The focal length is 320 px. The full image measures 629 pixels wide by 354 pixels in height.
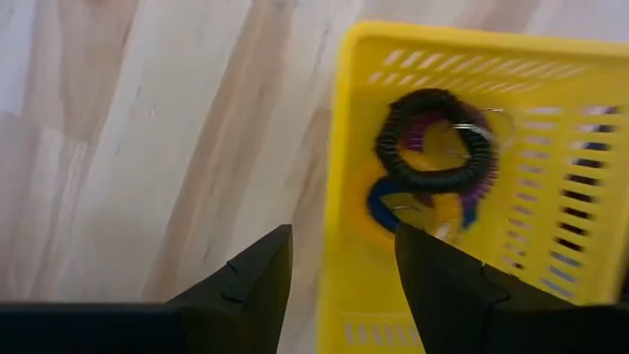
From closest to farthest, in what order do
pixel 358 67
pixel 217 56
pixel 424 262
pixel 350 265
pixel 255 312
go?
pixel 255 312
pixel 424 262
pixel 358 67
pixel 217 56
pixel 350 265

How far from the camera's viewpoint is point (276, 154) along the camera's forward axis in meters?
0.161

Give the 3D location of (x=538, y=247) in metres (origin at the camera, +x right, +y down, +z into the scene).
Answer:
(0.105, 0.032, 0.150)

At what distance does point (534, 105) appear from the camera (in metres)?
0.153

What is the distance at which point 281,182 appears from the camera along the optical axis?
0.540 feet

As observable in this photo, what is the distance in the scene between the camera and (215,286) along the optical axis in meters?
0.063

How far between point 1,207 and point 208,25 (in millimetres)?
138

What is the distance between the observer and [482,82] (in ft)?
0.447

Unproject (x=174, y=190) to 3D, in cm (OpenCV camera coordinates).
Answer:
(-7.3, 0.5, 16.2)

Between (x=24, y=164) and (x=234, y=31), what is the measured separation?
121 mm

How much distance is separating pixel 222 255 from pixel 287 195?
49 millimetres

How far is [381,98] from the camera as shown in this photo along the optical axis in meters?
0.153

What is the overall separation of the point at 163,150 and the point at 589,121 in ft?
0.619

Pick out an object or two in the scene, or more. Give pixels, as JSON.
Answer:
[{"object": "purple ring", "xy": [486, 179]}]

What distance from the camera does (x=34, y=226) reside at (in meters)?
0.161

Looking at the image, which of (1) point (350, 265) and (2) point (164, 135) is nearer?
(2) point (164, 135)

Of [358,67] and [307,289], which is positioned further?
[307,289]

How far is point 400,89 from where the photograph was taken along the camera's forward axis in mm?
148
